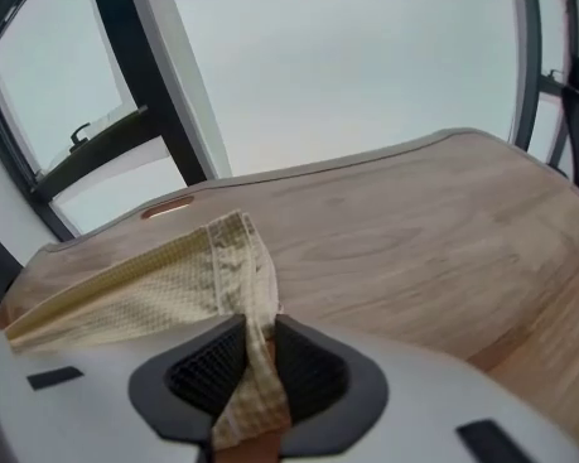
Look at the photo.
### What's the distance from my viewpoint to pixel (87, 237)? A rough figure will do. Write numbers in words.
Twenty-eight centimetres.

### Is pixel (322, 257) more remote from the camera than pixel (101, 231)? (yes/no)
No.

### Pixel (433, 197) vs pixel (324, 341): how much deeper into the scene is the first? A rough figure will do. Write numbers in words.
Twelve centimetres.

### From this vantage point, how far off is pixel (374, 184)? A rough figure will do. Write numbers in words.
Twenty-three centimetres.

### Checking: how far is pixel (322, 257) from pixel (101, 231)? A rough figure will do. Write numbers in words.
Forty-four centimetres.

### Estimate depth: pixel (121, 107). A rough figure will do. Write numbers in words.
Forty-two centimetres.

